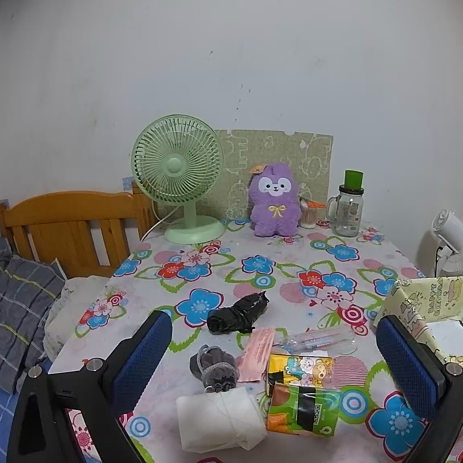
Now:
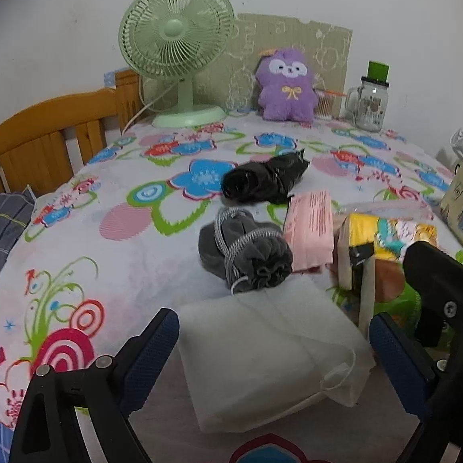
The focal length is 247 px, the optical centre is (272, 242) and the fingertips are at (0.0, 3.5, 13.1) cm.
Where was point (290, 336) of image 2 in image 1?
[225, 415]
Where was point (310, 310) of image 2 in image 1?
[238, 405]
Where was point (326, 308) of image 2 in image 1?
[247, 405]
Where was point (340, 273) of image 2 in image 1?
[265, 385]
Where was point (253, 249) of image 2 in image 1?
[213, 374]
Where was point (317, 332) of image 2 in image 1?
[238, 415]
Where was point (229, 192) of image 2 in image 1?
[211, 328]
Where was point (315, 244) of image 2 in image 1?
[254, 368]
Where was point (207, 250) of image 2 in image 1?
[194, 369]
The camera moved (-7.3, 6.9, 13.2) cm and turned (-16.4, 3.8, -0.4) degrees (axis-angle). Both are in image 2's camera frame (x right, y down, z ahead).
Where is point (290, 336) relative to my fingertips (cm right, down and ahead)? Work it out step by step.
In image 1: (225, 415)
Lens distortion: too large to triangulate
Depth ≈ 11.1 cm
Right of the camera ≈ 0.9 cm
Down from the camera ≈ 4.5 cm
Offset = (right, down, depth) - fingertips = (0.9, 4.5, 11.1) - (0.0, 3.5, 13.1) = (0.9, 1.0, -2.0) cm
Between the fingers? yes
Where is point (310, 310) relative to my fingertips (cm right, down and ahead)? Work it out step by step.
In image 1: (238, 405)
Lens distortion: too large to triangulate
Depth ≈ 12.5 cm
Right of the camera ≈ 2.0 cm
Down from the camera ≈ 3.6 cm
Offset = (right, down, depth) - fingertips = (2.0, 3.6, 12.5) - (0.0, 3.5, 13.1) = (2.0, 0.1, -0.6) cm
Between the fingers? yes
